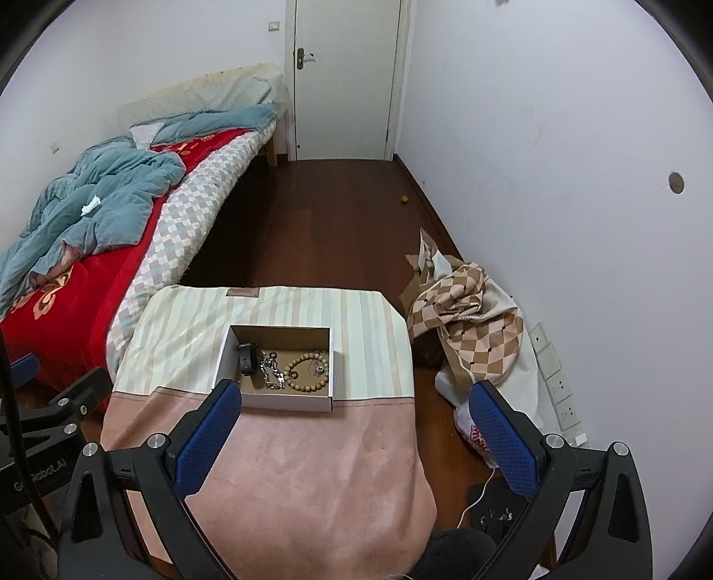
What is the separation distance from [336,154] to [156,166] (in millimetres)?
1719

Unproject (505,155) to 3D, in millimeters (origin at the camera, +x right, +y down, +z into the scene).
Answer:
(561, -547, 803)

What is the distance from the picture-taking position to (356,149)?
215.3 cm

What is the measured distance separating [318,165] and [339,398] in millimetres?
2140

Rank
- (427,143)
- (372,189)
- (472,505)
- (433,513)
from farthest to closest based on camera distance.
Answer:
(372,189) > (427,143) > (472,505) > (433,513)

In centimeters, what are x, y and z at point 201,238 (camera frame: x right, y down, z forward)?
(-48.3, -20.5, 75.8)

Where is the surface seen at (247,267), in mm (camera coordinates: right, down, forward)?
(-519, -170, 1254)

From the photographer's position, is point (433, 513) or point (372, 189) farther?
point (372, 189)

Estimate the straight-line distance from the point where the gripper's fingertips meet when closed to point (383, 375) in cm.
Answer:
35.1

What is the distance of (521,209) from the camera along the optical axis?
779 millimetres

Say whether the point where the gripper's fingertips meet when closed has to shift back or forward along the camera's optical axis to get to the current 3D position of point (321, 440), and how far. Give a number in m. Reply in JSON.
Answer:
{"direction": "forward", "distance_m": 0.257}

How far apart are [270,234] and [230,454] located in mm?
1271

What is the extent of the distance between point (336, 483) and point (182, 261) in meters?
0.679

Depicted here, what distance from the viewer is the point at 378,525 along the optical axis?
0.983 ft

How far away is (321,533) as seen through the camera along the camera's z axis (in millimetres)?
287

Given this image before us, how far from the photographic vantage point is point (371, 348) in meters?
0.497

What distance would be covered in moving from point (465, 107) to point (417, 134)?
70.6cm

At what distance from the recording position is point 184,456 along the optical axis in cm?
6.3

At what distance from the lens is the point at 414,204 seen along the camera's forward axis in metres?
1.739

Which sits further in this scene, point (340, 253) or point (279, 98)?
point (279, 98)

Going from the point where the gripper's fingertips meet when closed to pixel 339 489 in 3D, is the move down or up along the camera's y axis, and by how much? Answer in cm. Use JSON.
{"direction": "down", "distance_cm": 23.7}

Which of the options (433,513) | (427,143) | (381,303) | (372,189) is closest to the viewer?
(433,513)

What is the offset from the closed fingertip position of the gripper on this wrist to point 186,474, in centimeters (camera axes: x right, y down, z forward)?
(-5.3, 1.6, -6.8)

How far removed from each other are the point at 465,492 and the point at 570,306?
2.116 ft

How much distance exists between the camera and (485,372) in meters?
0.707

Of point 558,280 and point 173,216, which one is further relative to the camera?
point 173,216

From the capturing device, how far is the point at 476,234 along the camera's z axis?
1.118m
